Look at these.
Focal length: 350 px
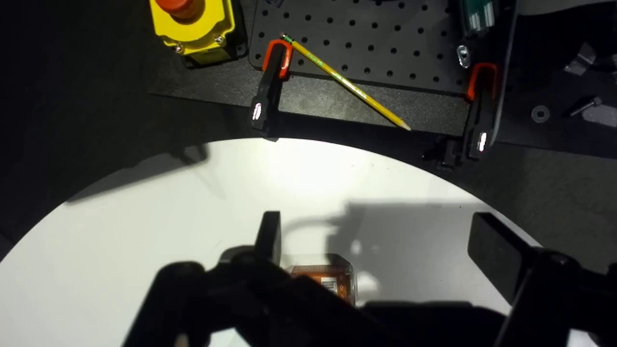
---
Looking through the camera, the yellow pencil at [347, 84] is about 386 millimetres away.
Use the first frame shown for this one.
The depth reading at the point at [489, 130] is 351 millimetres.
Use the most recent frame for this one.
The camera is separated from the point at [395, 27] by 380 millimetres.
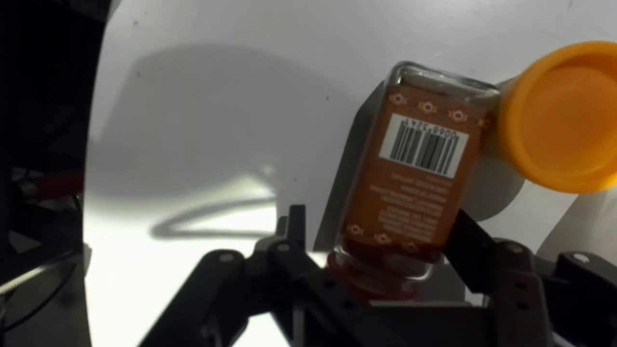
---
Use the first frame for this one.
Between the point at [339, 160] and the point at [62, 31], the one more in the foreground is the point at [339, 160].
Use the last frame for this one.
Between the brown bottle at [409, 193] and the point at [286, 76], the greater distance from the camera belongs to the point at [286, 76].
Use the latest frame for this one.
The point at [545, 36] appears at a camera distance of 165 millimetres.
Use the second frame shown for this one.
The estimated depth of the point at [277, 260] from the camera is 115 millimetres.
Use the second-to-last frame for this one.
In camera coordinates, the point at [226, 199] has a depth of 464 millimetres.
